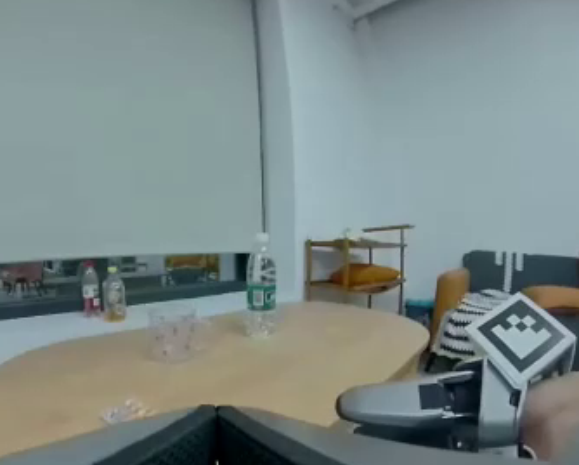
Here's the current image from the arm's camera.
[request] Distance of the table seen at 179,386 from the lens? (Use "N/A" if it's out of view.)
[reply] 308 mm
[request] Which has the lower depth value, point 82,200 or point 371,186?
[reply] point 82,200
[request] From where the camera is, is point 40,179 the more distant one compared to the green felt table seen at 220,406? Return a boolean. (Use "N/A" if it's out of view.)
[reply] N/A
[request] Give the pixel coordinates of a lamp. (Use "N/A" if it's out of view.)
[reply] N/A
